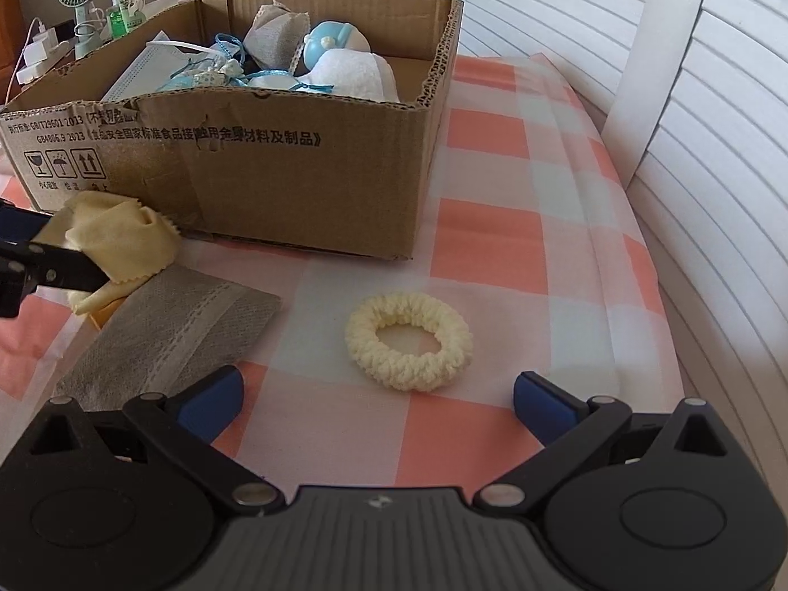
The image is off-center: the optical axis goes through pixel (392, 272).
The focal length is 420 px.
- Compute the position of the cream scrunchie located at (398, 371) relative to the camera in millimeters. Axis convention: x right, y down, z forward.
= [6, 35, 149]
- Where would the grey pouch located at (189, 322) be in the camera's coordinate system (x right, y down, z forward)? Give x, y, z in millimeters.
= [-76, 19, 152]
